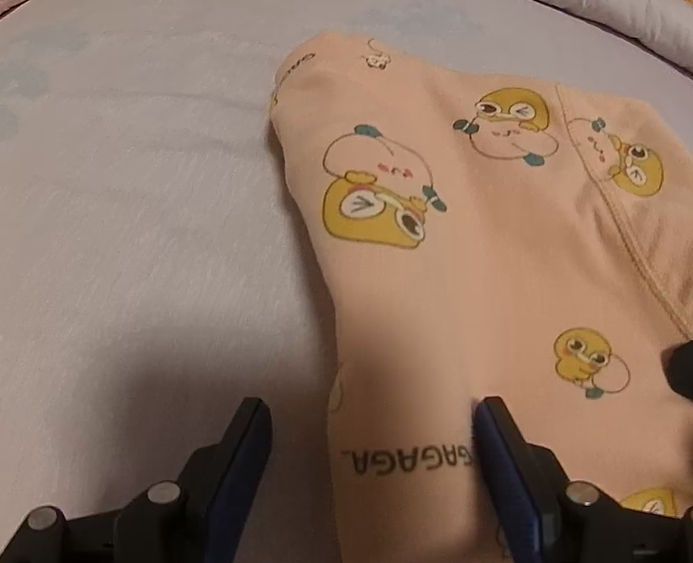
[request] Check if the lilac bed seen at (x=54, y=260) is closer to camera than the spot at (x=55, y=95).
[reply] yep
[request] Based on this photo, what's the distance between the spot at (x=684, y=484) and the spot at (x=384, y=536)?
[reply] around 11.0 cm
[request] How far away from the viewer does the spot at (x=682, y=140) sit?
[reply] around 27.3 cm
